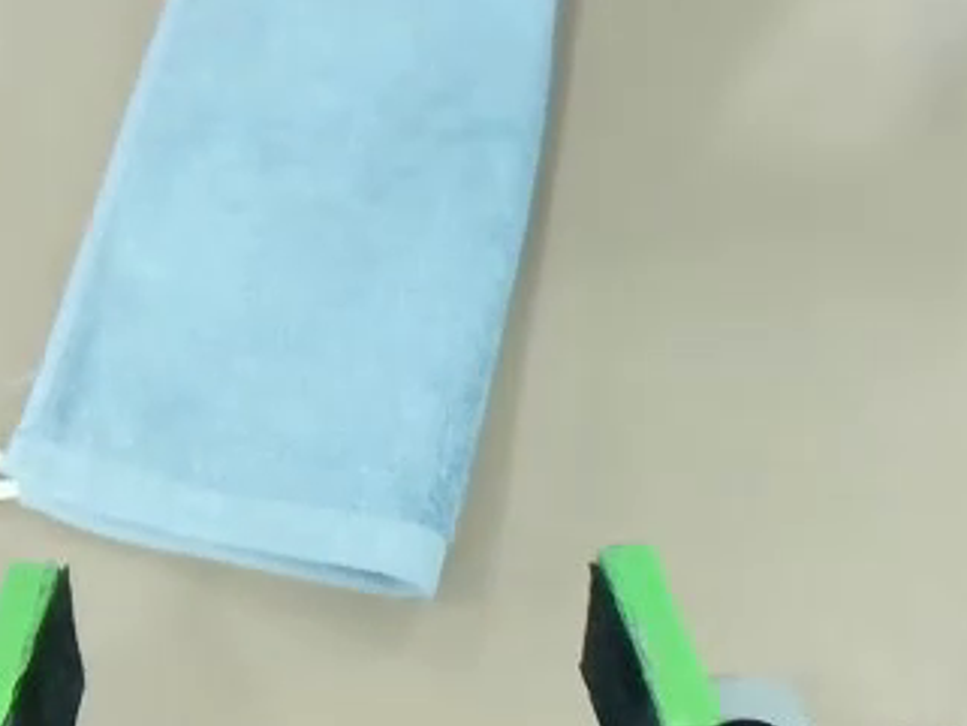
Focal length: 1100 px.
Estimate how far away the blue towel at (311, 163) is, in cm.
46.0
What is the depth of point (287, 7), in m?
0.469
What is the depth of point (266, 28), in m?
0.466
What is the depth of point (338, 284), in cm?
41.7
